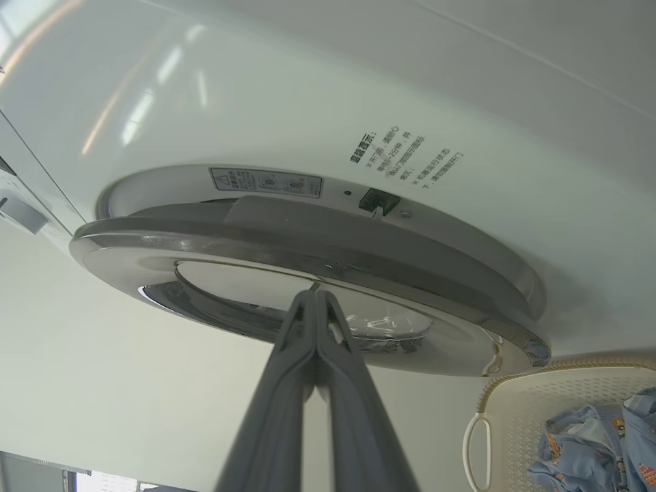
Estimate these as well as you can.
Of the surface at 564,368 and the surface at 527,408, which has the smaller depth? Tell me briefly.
Closer: the surface at 564,368
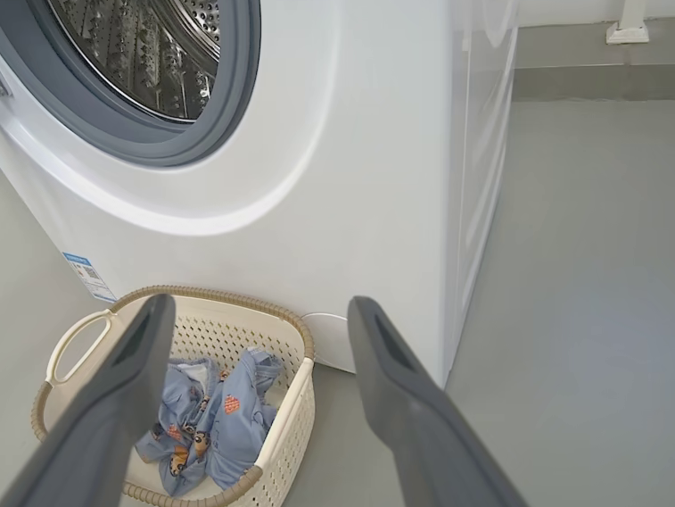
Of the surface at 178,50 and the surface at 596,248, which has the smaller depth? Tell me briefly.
Closer: the surface at 178,50
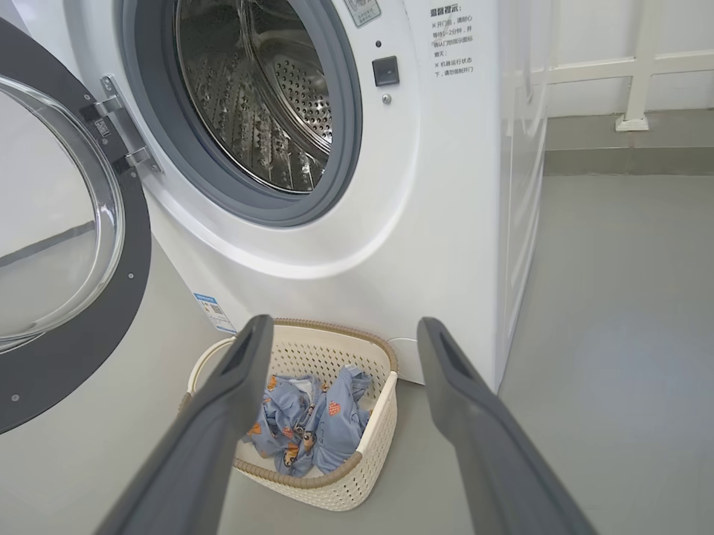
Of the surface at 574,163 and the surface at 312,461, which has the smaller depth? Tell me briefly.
Closer: the surface at 312,461
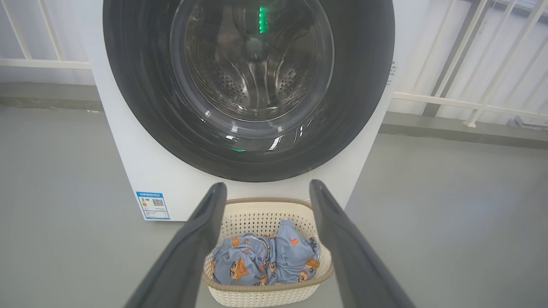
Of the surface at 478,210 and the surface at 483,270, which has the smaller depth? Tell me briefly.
Closer: the surface at 483,270
